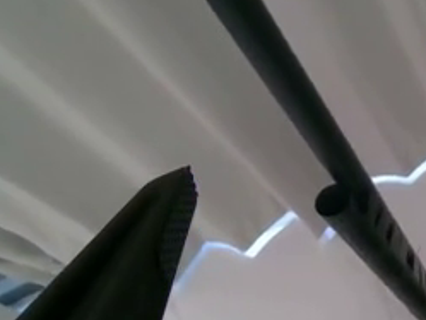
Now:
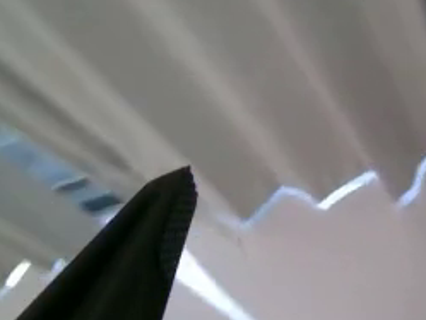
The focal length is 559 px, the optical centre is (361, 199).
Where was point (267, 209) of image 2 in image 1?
[196, 266]
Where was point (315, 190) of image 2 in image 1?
[238, 241]
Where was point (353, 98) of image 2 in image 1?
[257, 143]
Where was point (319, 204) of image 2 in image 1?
[245, 253]
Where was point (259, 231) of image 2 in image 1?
[190, 291]
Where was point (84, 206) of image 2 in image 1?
out of view
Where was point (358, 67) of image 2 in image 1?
[256, 113]
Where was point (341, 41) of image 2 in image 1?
[233, 91]
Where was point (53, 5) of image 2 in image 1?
out of view
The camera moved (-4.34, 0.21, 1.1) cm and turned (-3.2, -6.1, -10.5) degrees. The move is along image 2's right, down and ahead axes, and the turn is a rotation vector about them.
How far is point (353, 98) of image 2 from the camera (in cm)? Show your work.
Match in image 1: (257, 143)
Lens distortion: small
Without the rotation = (257, 143) rotated by (3.2, 6.1, 10.5) degrees = (331, 100)
Parallax in x = 331 - 353 = -22 px
Pixels from centre = 331 - 361 = -30 px
Depth = (focal length * move right - pixels from centre * move ahead) / parallax = (559 * (-4.34) - (-30) * 1.1) / (-22) = (-2426.06 - (-33)) / (-22) = -2393.06 / (-22) = 108.8 cm
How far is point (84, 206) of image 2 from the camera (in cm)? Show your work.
Match in image 1: out of view, so can't triangulate
Depth by eye: about 158.6 cm
